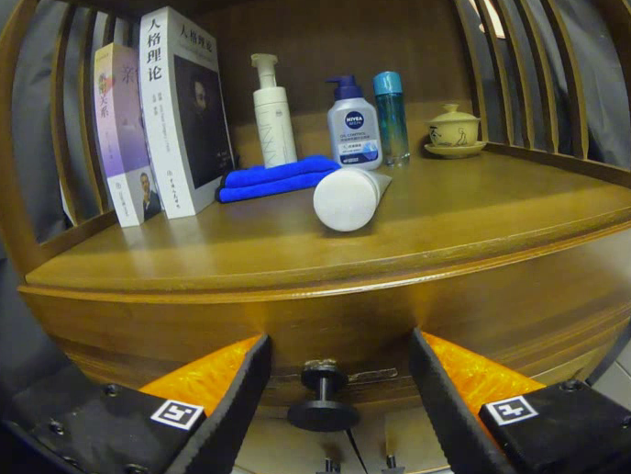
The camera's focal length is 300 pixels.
Q: how wide would u say the tube is
Use cm. Roughly is fine.
A: 4
Q: Depth of the countertop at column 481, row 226 from the viewer (cm)? Roughly is fine.
A: 16
